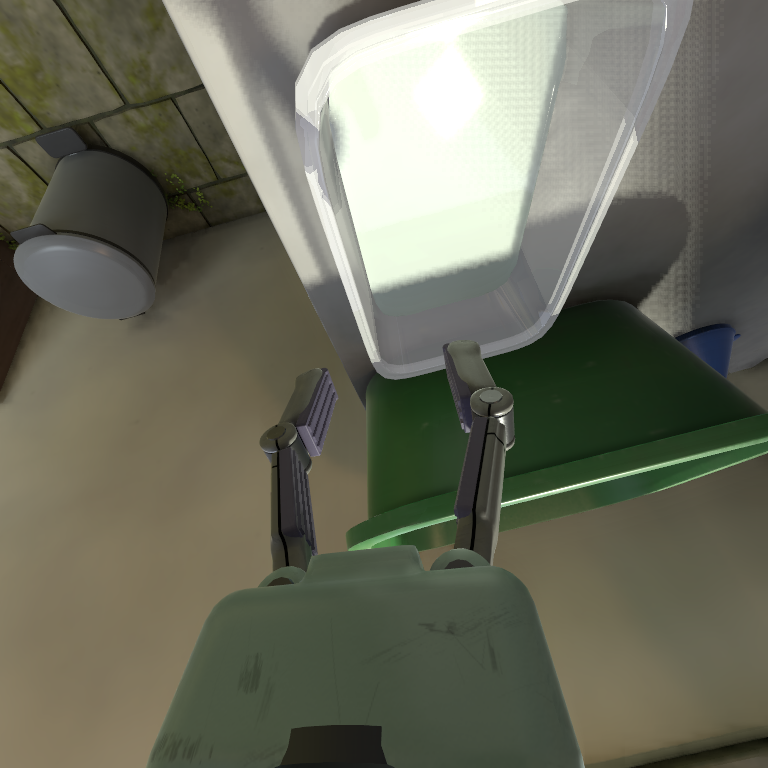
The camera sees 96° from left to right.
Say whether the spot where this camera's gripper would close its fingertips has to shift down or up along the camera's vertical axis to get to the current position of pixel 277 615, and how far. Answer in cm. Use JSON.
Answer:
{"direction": "down", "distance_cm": 3.3}

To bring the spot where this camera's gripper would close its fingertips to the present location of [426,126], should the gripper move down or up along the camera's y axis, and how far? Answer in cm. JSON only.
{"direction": "up", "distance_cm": 11.2}

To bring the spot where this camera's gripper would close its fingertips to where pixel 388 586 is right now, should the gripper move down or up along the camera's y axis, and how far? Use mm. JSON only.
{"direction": "down", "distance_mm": 29}

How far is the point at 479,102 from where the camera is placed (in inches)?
5.63

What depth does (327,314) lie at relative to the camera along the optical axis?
25.3 cm

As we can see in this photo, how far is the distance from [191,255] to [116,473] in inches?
26.12

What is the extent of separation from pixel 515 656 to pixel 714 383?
0.987ft

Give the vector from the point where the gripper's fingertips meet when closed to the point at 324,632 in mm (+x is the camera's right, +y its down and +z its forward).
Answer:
(-10, 33, -79)

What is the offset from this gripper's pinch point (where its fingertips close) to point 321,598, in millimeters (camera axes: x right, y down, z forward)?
(-11, 31, -75)

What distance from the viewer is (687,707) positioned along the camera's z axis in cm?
45.4

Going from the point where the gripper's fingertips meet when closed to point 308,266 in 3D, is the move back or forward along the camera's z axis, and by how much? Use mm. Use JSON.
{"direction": "forward", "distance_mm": 84}

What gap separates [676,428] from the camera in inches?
9.00

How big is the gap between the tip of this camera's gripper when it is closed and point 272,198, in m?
0.120

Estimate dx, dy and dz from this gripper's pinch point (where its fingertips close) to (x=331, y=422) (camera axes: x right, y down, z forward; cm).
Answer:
(-11.1, 7.8, 59.4)

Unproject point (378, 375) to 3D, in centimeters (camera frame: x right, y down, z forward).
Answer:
(-0.5, -0.8, 32.6)

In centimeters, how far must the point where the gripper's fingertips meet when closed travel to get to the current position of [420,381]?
16.3

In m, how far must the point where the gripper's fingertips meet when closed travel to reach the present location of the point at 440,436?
0.138

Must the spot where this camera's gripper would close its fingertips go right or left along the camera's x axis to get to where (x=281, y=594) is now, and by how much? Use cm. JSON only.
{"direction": "left", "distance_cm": 1.8}

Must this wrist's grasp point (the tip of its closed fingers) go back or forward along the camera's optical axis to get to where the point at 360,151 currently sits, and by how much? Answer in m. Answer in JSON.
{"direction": "forward", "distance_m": 0.020}

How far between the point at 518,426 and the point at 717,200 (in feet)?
0.674
